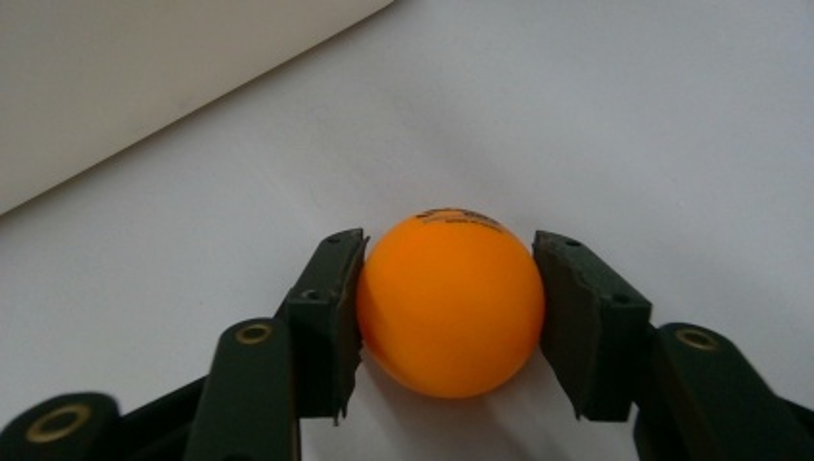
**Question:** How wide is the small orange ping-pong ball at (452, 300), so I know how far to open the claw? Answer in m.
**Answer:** approximately 0.035 metres

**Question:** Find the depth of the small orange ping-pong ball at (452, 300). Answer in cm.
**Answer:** approximately 7.2 centimetres

